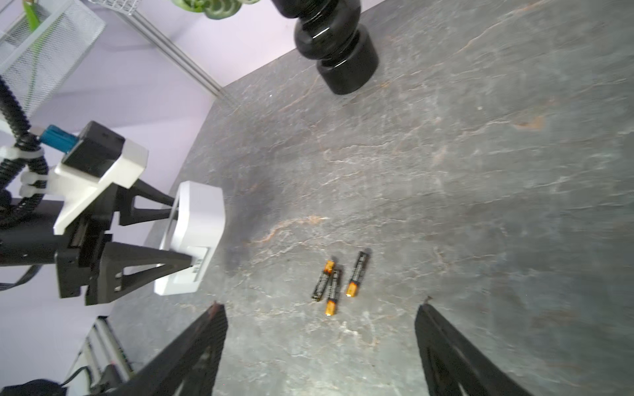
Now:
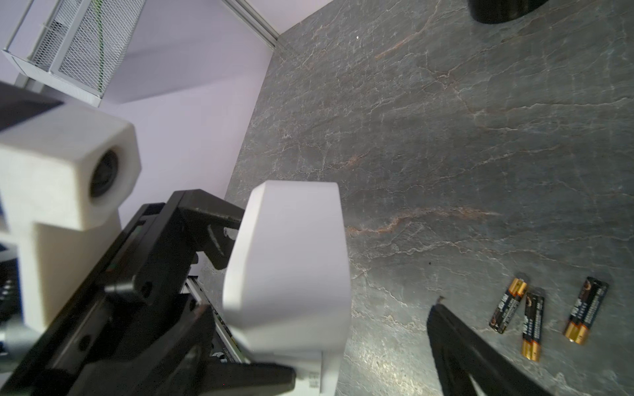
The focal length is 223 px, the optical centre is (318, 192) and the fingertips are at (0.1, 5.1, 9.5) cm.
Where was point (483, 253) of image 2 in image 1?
[317, 247]
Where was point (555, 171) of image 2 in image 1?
[356, 186]
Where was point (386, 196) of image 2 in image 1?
[270, 213]
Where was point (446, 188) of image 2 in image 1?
[304, 203]
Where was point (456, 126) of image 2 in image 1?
[315, 160]
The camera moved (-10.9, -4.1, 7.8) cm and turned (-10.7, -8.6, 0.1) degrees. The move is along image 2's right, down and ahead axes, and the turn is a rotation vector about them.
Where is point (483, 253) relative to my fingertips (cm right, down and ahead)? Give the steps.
In image 1: (317, 247)
Lens distortion: small
Corrected for the turn = (317, 247) rotated by (10.7, 8.6, -0.1) degrees = (350, 205)
Parallax in x = 350 − 483 = -133 px
Pixels from centre = 350 − 318 = 32 px
Depth = (focal length × move right − pixels from centre × move ahead) / parallax = (223 × (-10.9) − 32 × 7.8) / (-133) = (-2430.7 − 249.6) / (-133) = -2680.3 / (-133) = 20.2 cm
Right of the camera ≈ 15.0 cm
Down from the camera ≈ 5.2 cm
From the fingertips = (right, down, depth) − fingertips = (15.0, 5.2, 20.2) − (0.1, 5.1, 9.5) = (14.9, 0.1, 10.7) cm
Between the fingers? no
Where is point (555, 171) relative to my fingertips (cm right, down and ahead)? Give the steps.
In image 1: (356, 186)
Lens distortion: small
Corrected for the turn = (356, 186) rotated by (10.7, 8.6, -0.1) degrees = (393, 142)
Parallax in x = 393 − 555 = -162 px
Pixels from centre = 393 − 318 = 75 px
Depth = (focal length × move right − pixels from centre × move ahead) / parallax = (223 × (-10.9) − 75 × 7.8) / (-162) = (-2430.7 − 585) / (-162) = -3015.7 / (-162) = 18.6 cm
Right of the camera = (x − centre x) × depth / focal length = (555 − 318) × 18.6 / 223 = 19.8 cm
Down from the camera = (y − centre y) × depth / focal length = (171 − 192) × 18.6 / 223 = -1.8 cm
From the fingertips = (right, down, depth) − fingertips = (19.8, -1.8, 18.6) − (0.1, 5.1, 9.5) = (19.7, -6.9, 9.1) cm
Between the fingers? no
